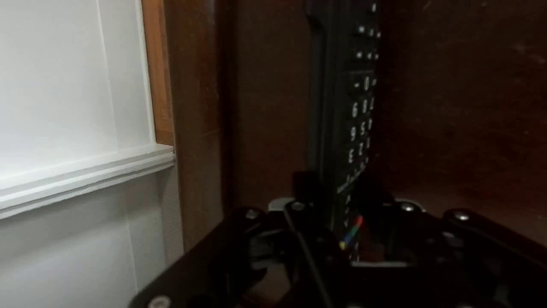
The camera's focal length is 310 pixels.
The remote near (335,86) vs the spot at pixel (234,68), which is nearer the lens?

The remote near (335,86)

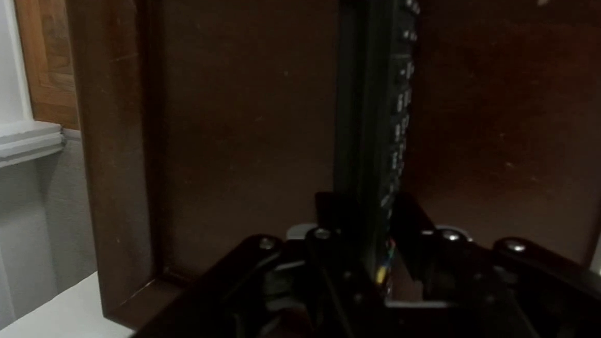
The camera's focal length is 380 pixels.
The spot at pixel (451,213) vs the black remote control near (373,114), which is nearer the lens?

The black remote control near (373,114)

